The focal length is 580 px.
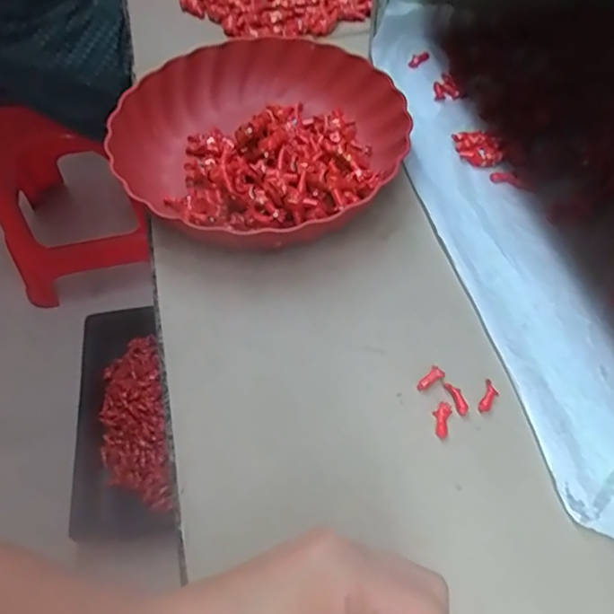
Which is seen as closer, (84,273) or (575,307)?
(575,307)

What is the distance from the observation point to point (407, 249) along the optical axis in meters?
0.449

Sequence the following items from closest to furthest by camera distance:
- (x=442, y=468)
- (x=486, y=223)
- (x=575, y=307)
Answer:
(x=442, y=468) < (x=575, y=307) < (x=486, y=223)

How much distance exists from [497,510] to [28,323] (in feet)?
4.145

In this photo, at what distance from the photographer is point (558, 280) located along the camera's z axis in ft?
1.366

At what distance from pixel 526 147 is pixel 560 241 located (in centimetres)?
9.2

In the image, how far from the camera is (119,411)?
1111mm

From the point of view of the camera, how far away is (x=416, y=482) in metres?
0.354

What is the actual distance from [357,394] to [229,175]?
0.194 meters

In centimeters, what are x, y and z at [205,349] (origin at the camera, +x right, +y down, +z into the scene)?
(-7.2, 3.0, 40.6)

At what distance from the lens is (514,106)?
1.660ft

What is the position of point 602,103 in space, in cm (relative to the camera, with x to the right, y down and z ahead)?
(25.4, -17.4, 49.7)

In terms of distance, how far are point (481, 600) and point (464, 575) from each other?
1.4cm

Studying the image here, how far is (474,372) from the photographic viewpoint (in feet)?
1.272

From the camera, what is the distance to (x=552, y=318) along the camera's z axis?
15.72 inches

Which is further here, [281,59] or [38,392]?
[38,392]

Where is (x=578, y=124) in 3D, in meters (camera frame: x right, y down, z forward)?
(0.229, -0.154, 0.488)

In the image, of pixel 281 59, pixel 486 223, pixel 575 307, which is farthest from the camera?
pixel 281 59

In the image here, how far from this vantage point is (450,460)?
36.0 cm

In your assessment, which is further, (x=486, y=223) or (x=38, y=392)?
(x=38, y=392)

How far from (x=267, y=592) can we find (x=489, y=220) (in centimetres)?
33.9

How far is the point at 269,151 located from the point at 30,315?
1096mm

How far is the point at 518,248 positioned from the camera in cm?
43.3
